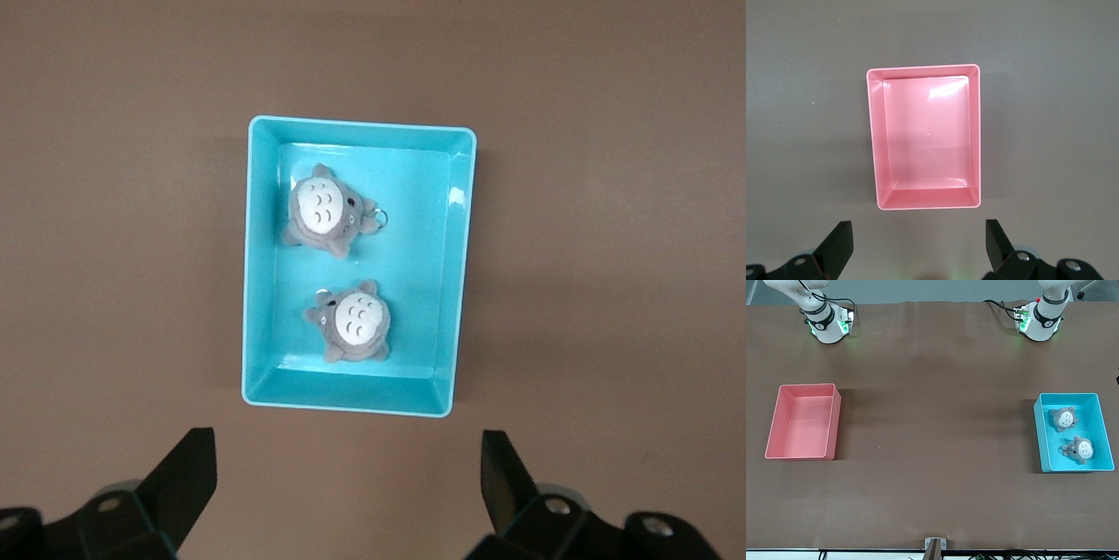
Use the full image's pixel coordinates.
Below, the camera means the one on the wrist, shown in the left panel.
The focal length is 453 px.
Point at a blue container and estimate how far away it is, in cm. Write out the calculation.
Location: (458, 258)
Opposite edges: (346, 411), (363, 123)
Span in the image = √((363 − 346)² + (411 − 123)²) = 289 px
Actual span ≈ 32.4 cm
Depth = focal length × actual span ÷ span in the image = 453 × 32.4 ÷ 289 = 50.8 cm
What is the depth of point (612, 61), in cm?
55.6
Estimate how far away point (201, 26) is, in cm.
55.4
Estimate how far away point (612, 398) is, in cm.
61.6
